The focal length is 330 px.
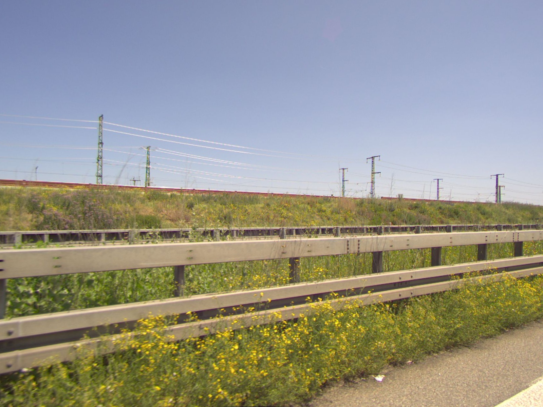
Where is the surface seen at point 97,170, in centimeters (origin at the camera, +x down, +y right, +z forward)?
(-396, -2183, 4089)

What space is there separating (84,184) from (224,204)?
12.8 meters

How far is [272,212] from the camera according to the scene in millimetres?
32489

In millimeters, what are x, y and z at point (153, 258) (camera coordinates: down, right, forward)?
(431, -965, 2692)

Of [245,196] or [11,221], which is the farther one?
[245,196]

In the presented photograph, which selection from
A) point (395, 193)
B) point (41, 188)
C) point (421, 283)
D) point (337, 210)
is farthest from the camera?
point (395, 193)

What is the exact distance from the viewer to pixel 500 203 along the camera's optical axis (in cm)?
6429

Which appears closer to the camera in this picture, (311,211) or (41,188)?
(41,188)

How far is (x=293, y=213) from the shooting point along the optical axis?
33.2 metres

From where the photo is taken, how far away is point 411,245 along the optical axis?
4573mm

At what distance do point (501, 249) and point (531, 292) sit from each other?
282 centimetres

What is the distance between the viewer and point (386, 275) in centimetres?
393

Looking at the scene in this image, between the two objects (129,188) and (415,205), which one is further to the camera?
(415,205)

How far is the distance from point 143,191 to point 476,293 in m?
29.8

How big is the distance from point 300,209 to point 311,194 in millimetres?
8345

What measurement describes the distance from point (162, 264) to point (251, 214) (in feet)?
92.8

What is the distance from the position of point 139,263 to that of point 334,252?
213cm

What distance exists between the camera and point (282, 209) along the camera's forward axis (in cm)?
3322

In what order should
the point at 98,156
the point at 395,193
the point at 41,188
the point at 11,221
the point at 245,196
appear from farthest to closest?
the point at 395,193 → the point at 98,156 → the point at 245,196 → the point at 41,188 → the point at 11,221

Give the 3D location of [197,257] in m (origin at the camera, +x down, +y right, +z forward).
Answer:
(0.46, -0.65, 2.89)

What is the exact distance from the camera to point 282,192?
39.0m

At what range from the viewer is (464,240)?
207 inches

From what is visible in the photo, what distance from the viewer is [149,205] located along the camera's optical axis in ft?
87.9
